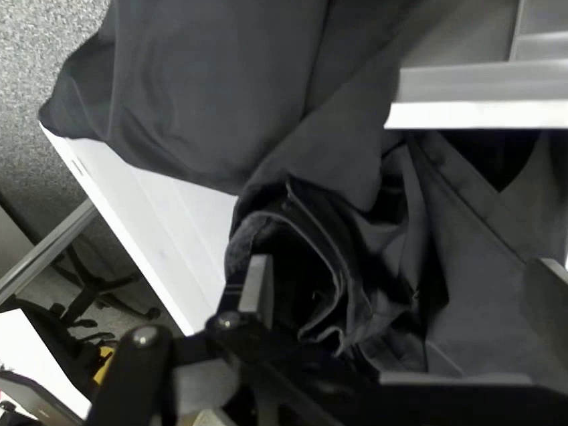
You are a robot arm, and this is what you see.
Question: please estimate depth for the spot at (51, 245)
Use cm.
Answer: About 109.8 cm.

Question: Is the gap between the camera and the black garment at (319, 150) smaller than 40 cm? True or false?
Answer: True.

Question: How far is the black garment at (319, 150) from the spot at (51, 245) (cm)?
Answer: About 102.5 cm apart.

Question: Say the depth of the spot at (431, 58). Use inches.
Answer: Around 11.2 in.

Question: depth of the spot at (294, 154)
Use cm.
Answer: I'd say 25.1 cm.

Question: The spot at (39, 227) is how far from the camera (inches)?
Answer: 90.8 in or so.

